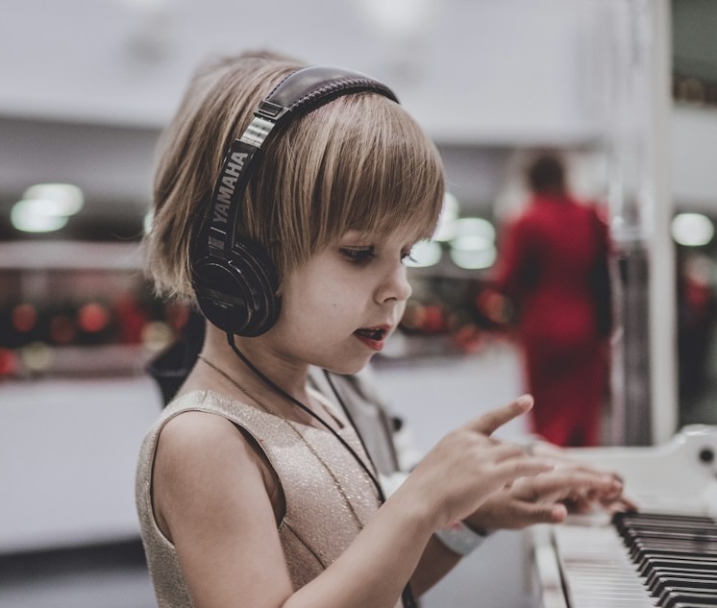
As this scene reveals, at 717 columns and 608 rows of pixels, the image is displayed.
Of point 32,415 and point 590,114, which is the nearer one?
point 32,415

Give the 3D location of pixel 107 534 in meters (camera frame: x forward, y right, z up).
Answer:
(6.61, -1.49, -1.38)

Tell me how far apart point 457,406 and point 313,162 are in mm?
6539

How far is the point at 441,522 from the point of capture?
105cm

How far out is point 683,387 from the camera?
25.7ft

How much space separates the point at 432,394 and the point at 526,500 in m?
5.97

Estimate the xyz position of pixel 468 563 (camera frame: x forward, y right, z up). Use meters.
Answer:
(6.32, 0.65, -1.53)

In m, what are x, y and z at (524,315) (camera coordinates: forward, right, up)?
(5.28, 0.81, -0.06)

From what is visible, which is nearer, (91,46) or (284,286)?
(284,286)

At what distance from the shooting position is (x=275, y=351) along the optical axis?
129 centimetres

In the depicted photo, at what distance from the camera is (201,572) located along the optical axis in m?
1.05

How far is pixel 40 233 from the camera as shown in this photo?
11.7m

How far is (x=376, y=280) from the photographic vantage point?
1192 mm

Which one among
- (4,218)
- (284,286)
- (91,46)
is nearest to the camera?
(284,286)

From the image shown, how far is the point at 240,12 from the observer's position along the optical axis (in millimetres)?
8521

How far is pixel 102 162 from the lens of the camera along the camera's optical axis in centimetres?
964

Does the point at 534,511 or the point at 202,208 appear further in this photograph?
the point at 534,511

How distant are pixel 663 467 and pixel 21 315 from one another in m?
5.54

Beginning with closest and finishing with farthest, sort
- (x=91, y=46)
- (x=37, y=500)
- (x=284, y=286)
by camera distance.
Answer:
(x=284, y=286) < (x=37, y=500) < (x=91, y=46)

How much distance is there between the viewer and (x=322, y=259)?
1178 mm

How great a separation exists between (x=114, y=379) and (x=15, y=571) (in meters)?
1.33

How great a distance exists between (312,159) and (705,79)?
1086 centimetres

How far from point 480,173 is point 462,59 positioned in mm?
1686
